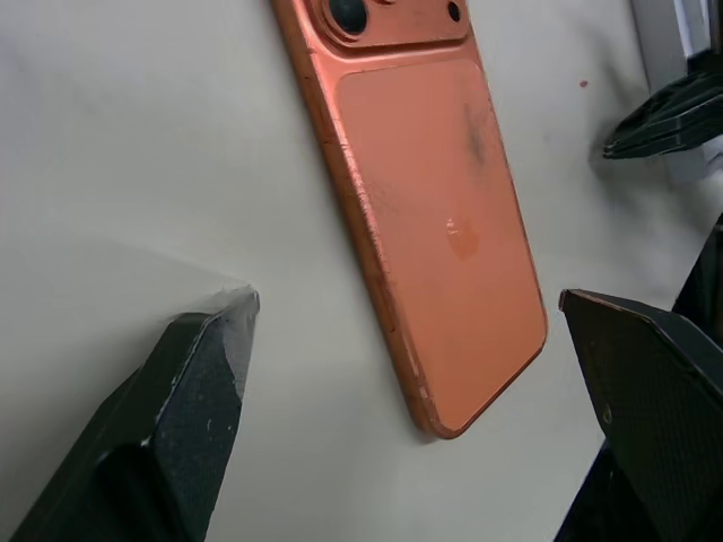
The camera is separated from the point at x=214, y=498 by 0.07 metres.
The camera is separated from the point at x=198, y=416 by 0.07 metres.
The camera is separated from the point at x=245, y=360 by 0.09 metres.
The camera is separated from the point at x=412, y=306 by 0.13 metres.
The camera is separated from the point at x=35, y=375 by 0.08 metres.
